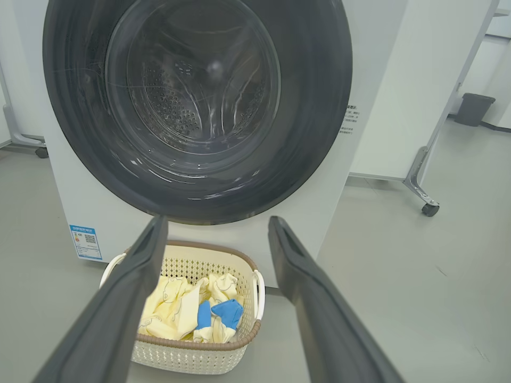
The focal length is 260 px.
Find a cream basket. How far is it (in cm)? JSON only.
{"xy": [196, 361], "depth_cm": 42.7}
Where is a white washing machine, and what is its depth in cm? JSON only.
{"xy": [378, 69], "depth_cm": 37.7}
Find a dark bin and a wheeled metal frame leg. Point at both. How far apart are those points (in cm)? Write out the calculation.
Dark bin: at (474, 109), depth: about 273.7 cm
Wheeled metal frame leg: at (428, 205), depth: about 101.2 cm
Offset across the image: about 216.1 cm
Depth offset = 273.7 - 101.2 = 172.5 cm
Total distance = sqrt(offset across the image^2 + depth offset^2) = sqrt(216.1^2 + 172.5^2) = 276.5 cm
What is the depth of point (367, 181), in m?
1.238
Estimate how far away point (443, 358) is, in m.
0.530
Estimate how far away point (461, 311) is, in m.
0.636
